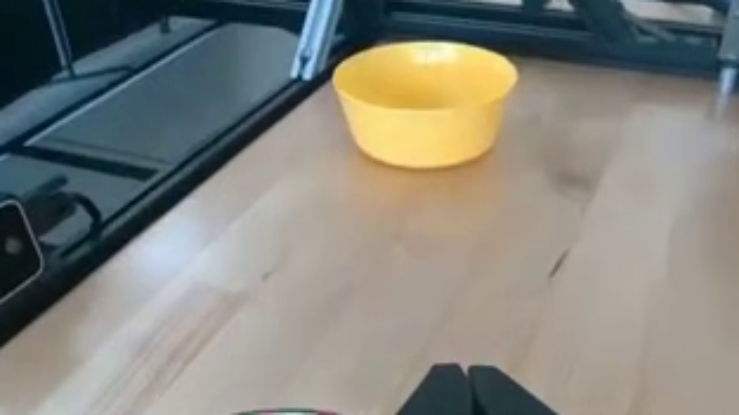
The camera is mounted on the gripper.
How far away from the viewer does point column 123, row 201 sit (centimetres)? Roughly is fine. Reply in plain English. Measured from the camera, point column 123, row 201 is 49 centimetres away.
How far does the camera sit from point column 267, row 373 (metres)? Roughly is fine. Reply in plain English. The estimated depth of point column 267, row 373 from the camera is 0.35 metres.
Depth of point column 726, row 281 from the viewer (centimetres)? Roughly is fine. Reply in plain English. From the lens, point column 726, row 281 is about 40 centimetres away.
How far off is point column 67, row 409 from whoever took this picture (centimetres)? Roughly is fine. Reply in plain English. Measured from the camera, point column 67, row 409 is 34 centimetres away.
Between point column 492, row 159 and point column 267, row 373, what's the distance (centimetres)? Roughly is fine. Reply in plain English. A straight line from point column 492, row 159 to point column 267, row 373 would be 25 centimetres long.
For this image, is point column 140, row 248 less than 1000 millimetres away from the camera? Yes.
